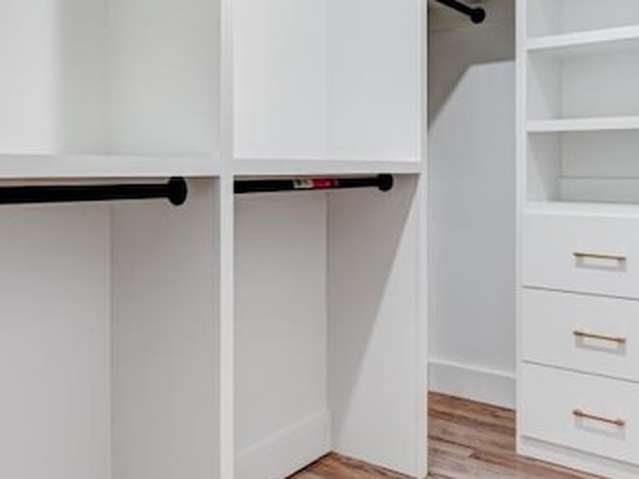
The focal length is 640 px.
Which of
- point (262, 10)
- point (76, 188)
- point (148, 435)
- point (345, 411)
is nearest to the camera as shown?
point (76, 188)

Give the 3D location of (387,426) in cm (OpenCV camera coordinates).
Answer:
(22, 60, 209)

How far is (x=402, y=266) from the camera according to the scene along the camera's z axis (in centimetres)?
200

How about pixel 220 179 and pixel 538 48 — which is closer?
pixel 220 179

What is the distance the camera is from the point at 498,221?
2.64 meters

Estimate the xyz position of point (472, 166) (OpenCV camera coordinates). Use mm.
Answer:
(664, -316, 2694)

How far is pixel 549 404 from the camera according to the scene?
2.07 m

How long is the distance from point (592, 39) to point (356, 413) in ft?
4.74

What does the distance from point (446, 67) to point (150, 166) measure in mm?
1891

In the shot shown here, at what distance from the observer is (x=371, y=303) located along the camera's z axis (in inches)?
82.7

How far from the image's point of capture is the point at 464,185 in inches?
107

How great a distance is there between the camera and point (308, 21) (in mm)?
1997

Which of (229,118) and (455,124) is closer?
(229,118)

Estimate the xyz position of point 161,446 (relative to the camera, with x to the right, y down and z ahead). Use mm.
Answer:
(-339, 445, 1455)

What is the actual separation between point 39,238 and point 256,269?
68 cm

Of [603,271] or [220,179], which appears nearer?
[220,179]

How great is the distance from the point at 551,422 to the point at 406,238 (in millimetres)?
772

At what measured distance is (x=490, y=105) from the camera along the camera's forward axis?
103 inches

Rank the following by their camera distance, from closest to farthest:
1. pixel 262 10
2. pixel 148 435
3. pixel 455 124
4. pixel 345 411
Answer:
1. pixel 148 435
2. pixel 262 10
3. pixel 345 411
4. pixel 455 124

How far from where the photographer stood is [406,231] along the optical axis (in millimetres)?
1986

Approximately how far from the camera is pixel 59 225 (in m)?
1.45

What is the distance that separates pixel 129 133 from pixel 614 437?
1654mm

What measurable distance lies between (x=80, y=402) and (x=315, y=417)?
87cm
